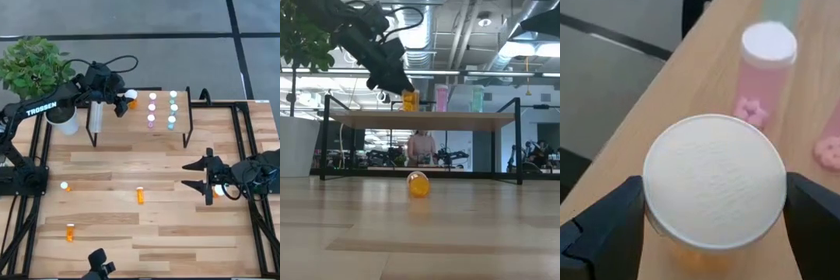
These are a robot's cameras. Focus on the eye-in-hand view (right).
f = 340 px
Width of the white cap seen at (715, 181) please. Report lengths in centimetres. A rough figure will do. 4 centimetres
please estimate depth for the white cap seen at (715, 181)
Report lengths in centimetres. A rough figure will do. 10 centimetres
